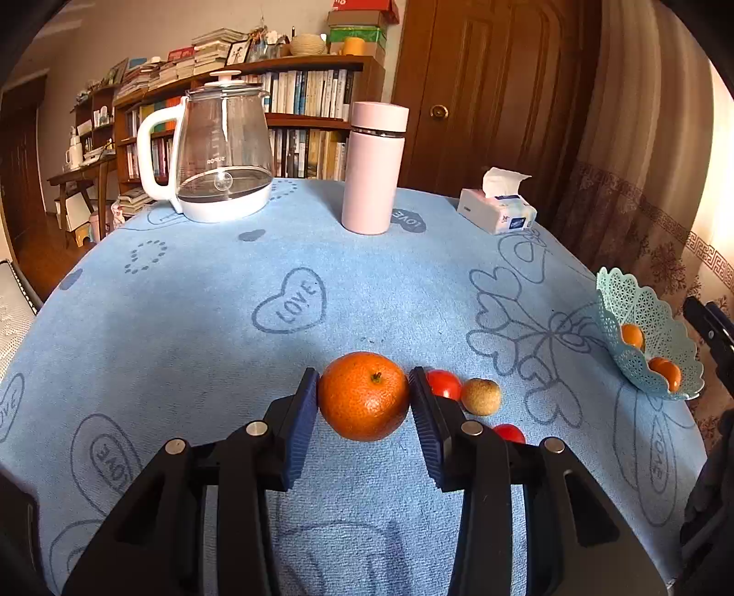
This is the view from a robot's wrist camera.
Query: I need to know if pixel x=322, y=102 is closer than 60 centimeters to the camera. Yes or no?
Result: No.
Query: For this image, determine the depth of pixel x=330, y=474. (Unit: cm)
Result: Approximately 13 centimeters.
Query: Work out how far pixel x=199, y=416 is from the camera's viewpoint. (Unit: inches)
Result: I'd estimate 5 inches.
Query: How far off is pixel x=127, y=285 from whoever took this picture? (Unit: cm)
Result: Pixel x=127, y=285 sits about 20 centimeters away.
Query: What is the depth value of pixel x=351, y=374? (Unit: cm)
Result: Maybe 11 centimeters.
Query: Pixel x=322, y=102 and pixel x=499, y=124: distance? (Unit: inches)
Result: About 28 inches, straight-line.
